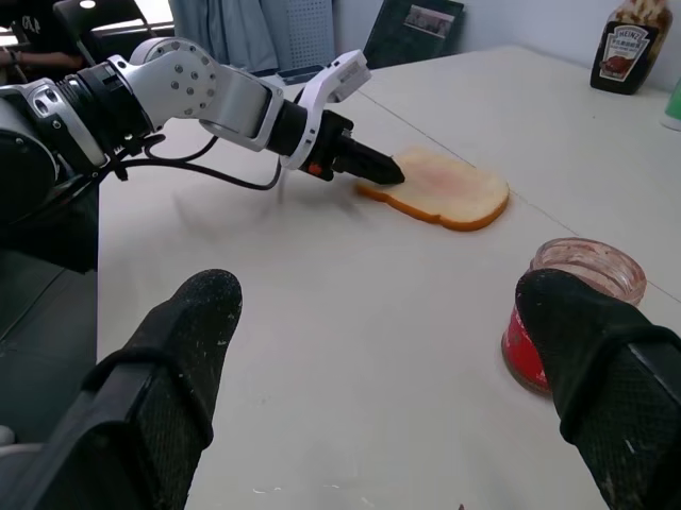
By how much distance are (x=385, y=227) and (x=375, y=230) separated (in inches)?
0.43

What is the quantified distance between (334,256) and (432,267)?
8.4 cm

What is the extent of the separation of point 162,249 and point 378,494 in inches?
11.04

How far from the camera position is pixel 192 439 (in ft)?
0.239

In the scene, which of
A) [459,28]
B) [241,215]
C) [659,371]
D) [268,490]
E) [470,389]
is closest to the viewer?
[659,371]

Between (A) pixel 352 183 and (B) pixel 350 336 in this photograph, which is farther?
(A) pixel 352 183

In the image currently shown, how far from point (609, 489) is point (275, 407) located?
0.687 ft

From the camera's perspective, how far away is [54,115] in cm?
29.2

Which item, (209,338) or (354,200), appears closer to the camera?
(209,338)

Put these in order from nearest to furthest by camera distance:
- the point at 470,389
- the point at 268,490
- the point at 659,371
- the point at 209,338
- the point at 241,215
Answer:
1. the point at 659,371
2. the point at 209,338
3. the point at 268,490
4. the point at 470,389
5. the point at 241,215

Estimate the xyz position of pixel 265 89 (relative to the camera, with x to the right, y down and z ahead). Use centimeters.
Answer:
(-6.1, -14.6, 36.9)

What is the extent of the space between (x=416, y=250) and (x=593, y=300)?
0.950 feet

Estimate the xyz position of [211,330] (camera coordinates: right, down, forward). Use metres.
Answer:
(-0.025, 0.015, 0.084)

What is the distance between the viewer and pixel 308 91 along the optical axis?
1.303 feet

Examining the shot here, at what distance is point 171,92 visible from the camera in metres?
0.328

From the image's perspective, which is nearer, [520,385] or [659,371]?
[659,371]

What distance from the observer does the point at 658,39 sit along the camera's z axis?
582 millimetres

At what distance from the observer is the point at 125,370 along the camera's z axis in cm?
6.4

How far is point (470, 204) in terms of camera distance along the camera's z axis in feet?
1.360

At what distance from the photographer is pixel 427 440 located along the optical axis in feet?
0.768

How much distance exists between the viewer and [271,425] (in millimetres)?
245

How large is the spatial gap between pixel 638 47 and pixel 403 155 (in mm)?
413

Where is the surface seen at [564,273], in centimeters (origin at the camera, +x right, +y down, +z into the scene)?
(5.3, 0.4, 9.6)
